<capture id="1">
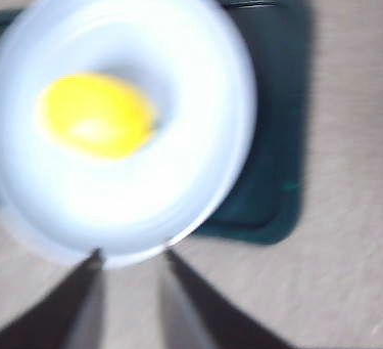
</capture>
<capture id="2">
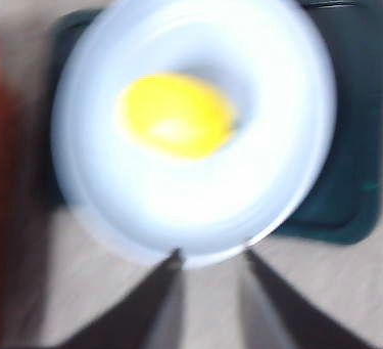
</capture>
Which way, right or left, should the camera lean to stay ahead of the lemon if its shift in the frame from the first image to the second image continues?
Right
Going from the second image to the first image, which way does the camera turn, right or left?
Right
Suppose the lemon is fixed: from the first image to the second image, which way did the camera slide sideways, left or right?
Left
